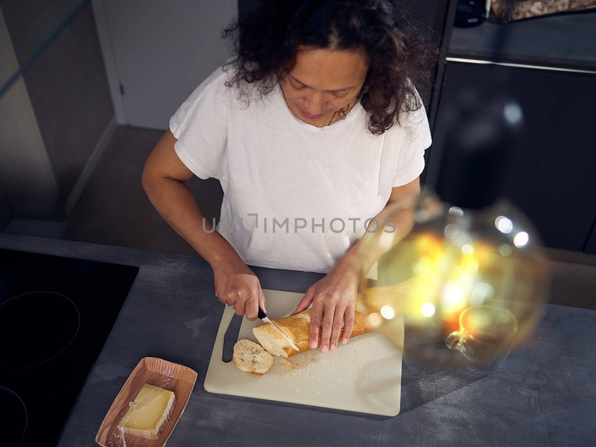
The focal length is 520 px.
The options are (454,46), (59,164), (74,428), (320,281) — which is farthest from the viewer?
(59,164)

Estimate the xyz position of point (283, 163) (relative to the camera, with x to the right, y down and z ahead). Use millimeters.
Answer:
(-33, -140, 1206)

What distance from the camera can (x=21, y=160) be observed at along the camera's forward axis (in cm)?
225

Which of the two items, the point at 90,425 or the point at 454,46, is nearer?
the point at 90,425

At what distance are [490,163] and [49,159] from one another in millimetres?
2030

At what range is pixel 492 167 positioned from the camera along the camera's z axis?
7.50 feet

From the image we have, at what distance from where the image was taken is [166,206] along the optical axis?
1.24 m

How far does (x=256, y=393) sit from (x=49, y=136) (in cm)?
196

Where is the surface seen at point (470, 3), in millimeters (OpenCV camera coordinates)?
(709, -907, 2139)

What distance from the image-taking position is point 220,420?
0.93 m

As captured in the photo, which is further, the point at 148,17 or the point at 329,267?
the point at 148,17

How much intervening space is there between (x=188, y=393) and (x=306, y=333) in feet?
0.83

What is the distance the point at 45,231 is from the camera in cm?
250

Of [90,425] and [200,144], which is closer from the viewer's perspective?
[90,425]

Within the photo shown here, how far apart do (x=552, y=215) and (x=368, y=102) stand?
165 centimetres

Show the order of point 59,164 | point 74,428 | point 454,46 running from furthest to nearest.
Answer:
point 59,164
point 454,46
point 74,428

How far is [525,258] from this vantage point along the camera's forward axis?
2.52m

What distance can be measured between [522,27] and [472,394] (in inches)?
67.4

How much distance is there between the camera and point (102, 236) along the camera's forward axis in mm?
2591

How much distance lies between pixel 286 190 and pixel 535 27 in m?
1.52

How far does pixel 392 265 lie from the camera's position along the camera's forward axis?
75.8 inches

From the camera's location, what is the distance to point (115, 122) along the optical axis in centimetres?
327

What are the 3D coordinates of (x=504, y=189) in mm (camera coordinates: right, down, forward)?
(930, -153, 2339)
